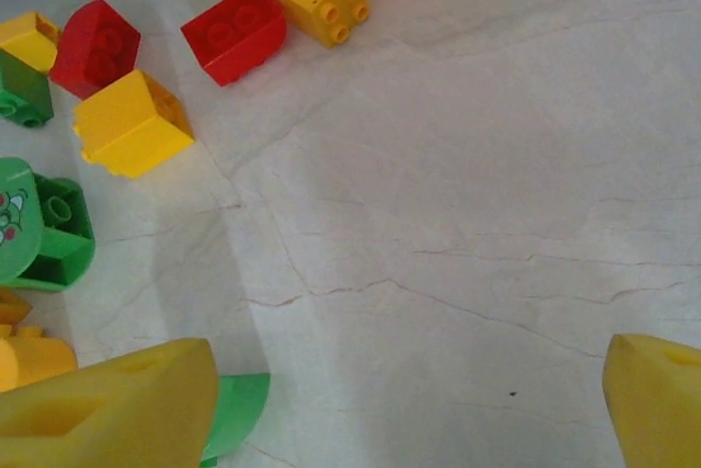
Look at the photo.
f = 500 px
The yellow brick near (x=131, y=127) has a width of 5.2 cm.
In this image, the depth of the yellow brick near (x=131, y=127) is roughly 22.8 cm.
